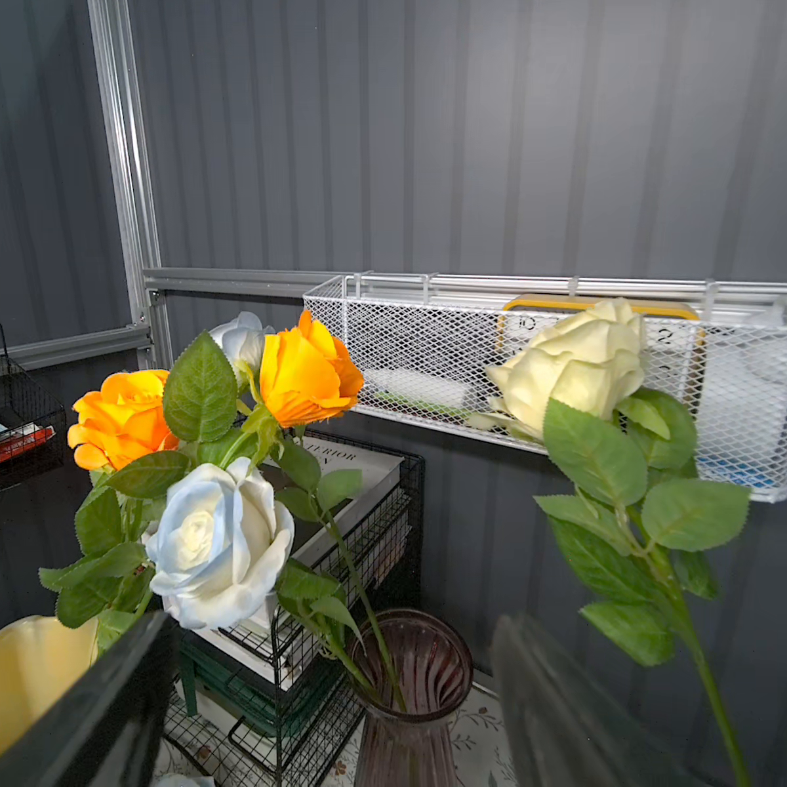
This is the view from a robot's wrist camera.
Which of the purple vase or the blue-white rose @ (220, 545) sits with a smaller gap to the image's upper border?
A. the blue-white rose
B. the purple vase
A.
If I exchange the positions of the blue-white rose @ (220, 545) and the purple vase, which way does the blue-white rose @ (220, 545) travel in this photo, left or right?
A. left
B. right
B.
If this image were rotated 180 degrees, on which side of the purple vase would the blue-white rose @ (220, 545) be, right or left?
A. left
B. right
B.
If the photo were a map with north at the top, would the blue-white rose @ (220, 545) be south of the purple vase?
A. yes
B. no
B.
